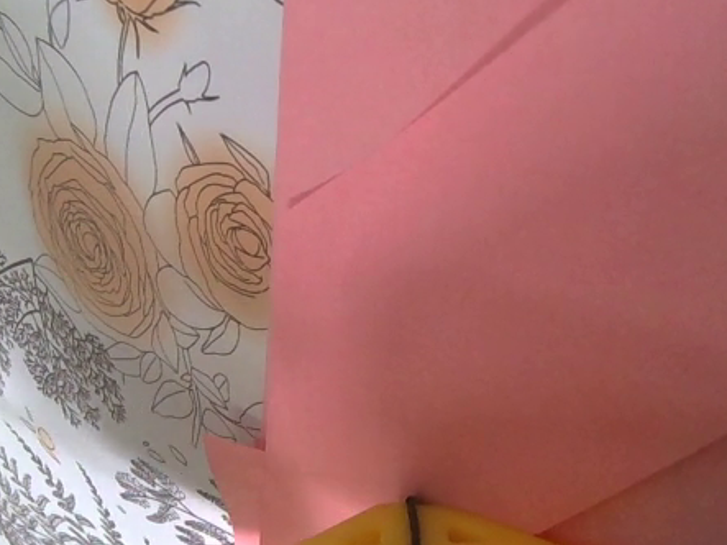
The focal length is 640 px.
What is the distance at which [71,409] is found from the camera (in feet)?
0.535

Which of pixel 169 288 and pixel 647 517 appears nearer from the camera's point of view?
pixel 647 517

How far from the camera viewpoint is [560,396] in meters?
0.067

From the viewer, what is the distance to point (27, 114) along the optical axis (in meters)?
0.118

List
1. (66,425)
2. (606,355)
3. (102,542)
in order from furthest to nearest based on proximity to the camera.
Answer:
(102,542)
(66,425)
(606,355)

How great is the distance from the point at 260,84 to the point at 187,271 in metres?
0.038

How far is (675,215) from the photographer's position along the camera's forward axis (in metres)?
0.053

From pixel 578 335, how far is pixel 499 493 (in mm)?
27

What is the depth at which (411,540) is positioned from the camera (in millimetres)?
75

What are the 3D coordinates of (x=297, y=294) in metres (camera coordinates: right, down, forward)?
(-0.009, 0.003, 0.088)

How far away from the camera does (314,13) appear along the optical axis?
0.070 m

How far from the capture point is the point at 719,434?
0.189 feet

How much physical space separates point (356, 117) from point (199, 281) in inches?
1.79

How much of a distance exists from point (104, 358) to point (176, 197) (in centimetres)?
5.6

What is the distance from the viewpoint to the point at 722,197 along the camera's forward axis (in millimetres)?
50

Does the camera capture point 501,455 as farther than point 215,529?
No

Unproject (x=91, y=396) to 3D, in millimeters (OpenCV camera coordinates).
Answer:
(-63, 29, 151)

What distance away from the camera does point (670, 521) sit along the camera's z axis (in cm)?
6.5

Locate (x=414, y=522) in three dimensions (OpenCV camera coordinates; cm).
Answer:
(0.7, 3.2, 8.1)

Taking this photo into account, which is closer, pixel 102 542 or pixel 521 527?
pixel 521 527

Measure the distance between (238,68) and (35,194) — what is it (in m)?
0.069

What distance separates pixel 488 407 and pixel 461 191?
0.026 meters

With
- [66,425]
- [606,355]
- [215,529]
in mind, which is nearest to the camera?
[606,355]
